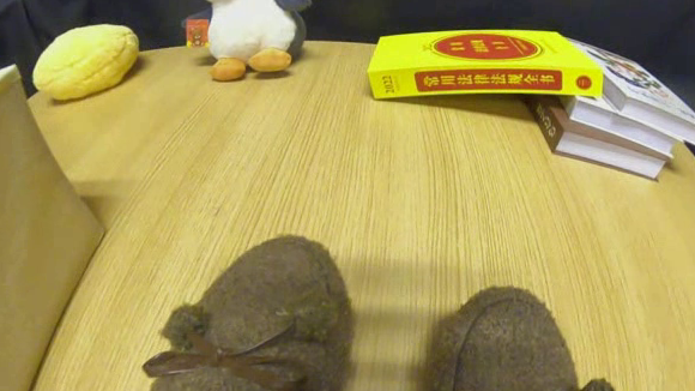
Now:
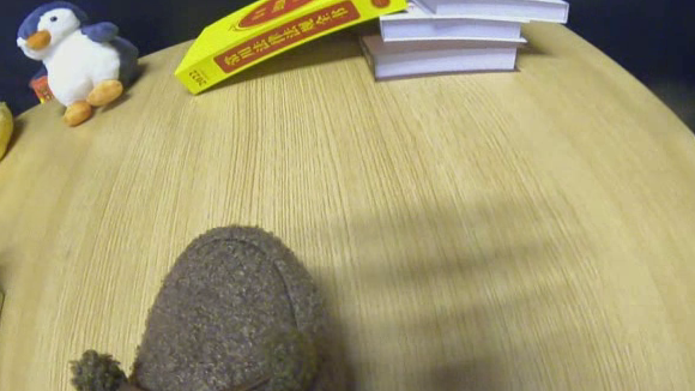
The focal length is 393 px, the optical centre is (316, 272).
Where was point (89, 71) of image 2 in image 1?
[263, 33]
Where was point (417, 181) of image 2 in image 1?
[596, 259]
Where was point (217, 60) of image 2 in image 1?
[417, 76]
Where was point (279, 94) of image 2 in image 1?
[466, 131]
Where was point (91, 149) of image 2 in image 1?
[247, 111]
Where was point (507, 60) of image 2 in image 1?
[653, 169]
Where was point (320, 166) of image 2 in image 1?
[520, 215]
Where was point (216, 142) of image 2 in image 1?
[412, 155]
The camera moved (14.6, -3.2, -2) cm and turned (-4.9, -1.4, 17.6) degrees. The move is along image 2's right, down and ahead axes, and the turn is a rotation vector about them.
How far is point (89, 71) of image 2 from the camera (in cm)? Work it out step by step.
Match in image 1: (263, 33)
Lens distortion: too large to triangulate
Depth by eye ≈ 40.6 cm
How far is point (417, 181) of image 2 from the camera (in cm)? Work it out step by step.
Match in image 1: (596, 259)
Lens distortion: too large to triangulate
Depth by eye ≈ 27.8 cm
